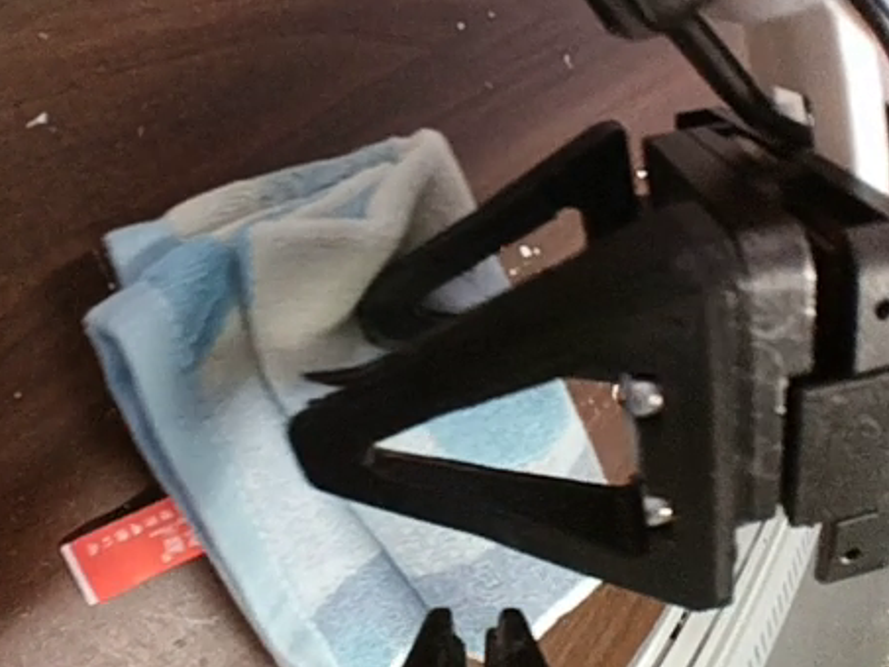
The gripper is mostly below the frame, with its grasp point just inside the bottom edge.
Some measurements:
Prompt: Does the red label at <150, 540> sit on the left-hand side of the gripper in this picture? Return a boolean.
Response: True

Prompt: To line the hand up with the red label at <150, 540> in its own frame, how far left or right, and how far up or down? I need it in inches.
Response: You'd move 3.1 in left and 0.9 in down.

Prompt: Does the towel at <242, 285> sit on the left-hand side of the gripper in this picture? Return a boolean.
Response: True

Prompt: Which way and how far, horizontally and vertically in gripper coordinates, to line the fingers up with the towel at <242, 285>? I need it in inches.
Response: Shift 2.1 in left and 1.2 in up.

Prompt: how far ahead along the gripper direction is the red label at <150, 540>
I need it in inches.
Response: Around 1.5 in forward.

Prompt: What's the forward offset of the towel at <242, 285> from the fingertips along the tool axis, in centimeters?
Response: Looks like 6.8 cm.

